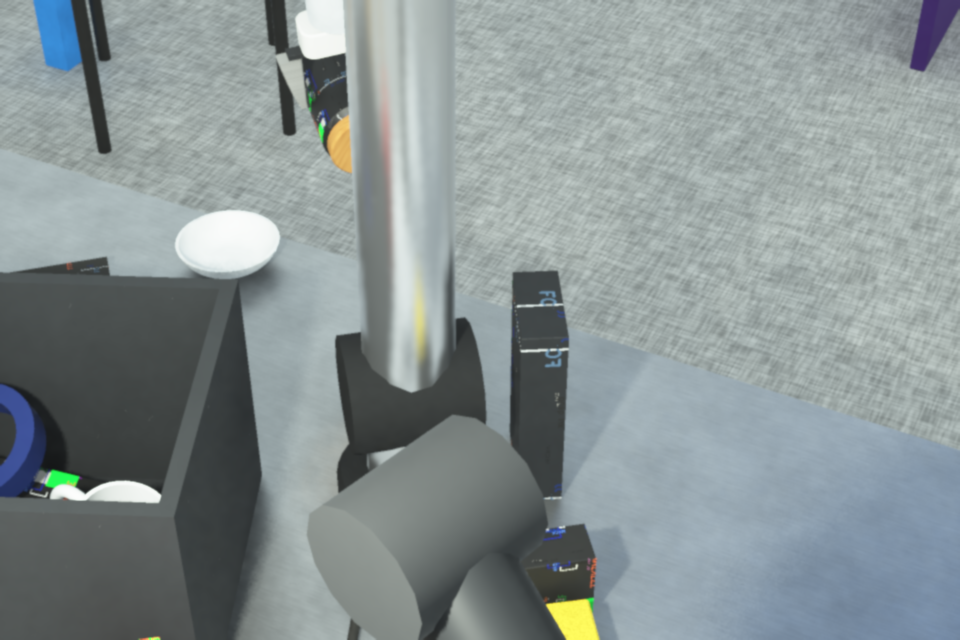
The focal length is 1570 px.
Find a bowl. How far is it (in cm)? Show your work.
Pixel: (227, 244)
Edge pixels: (176, 248), (278, 241)
Apparent size = √((278 − 176)² + (248 − 241)²) = 102 px
Actual size ≈ 10.4 cm
Depth = focal length × actual size / apparent size = 1570 × 10.4 / 102 = 160.1 cm
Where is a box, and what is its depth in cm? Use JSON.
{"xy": [539, 376], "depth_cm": 128.0}
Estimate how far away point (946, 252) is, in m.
2.970
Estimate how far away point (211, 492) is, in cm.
117.8
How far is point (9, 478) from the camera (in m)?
1.237
